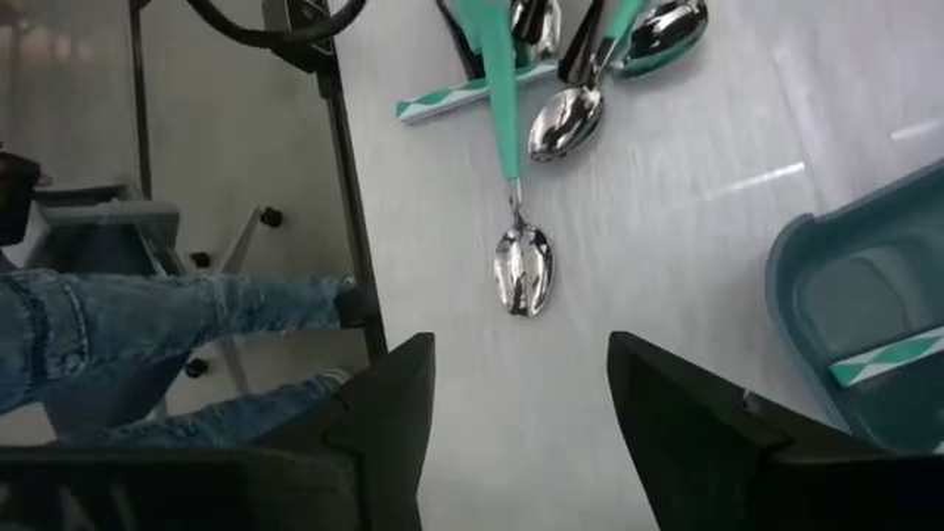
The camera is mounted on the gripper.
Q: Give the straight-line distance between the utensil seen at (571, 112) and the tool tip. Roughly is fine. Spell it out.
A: twenty-one centimetres
